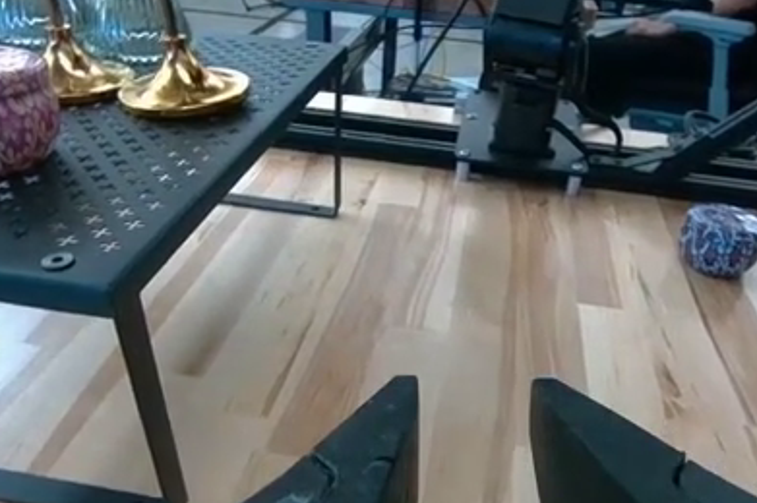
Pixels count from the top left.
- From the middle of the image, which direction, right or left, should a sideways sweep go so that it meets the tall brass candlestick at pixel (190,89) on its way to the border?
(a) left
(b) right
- (a)
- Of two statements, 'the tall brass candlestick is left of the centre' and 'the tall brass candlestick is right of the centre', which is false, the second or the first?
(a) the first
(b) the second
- (b)
